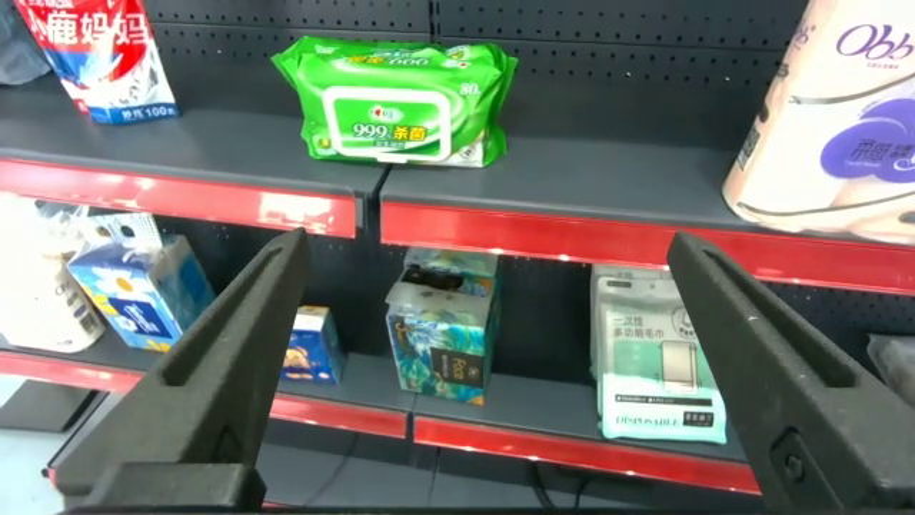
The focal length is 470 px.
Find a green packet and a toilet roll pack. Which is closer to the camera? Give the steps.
Green packet: at (402, 99), depth: about 41.1 cm
Toilet roll pack: at (821, 178), depth: about 36.1 cm
Comparison: 36.1 < 41.1
Closer to the camera: toilet roll pack
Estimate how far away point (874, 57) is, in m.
0.302
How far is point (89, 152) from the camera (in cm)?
48.0
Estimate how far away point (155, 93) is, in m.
0.524
